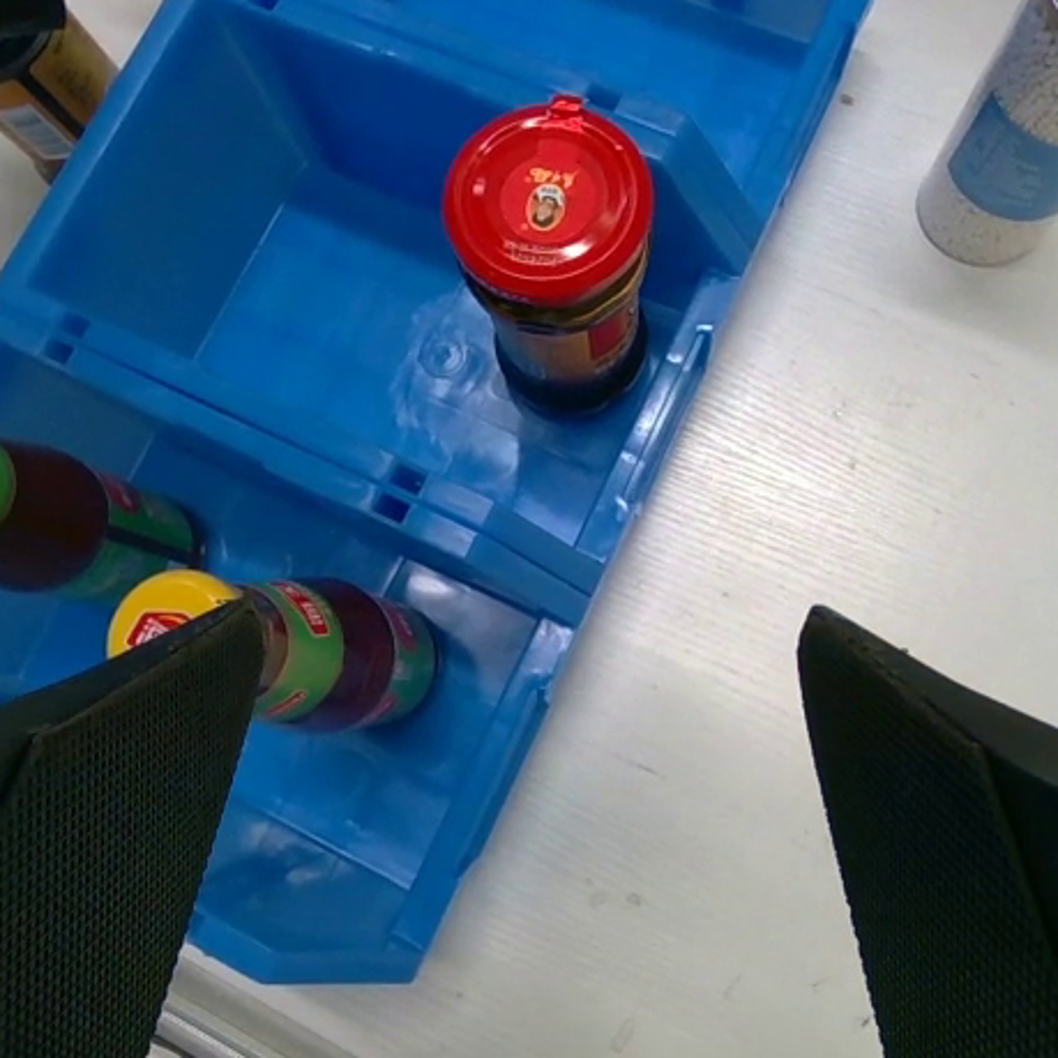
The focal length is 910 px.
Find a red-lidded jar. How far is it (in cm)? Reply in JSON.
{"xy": [547, 208], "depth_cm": 27.8}
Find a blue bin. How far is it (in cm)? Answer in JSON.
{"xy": [229, 314], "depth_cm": 43.1}
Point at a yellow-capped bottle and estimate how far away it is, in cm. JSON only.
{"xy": [19, 515], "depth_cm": 28.8}
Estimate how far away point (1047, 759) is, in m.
0.09
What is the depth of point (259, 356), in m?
0.43
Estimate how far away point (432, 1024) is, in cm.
36.7
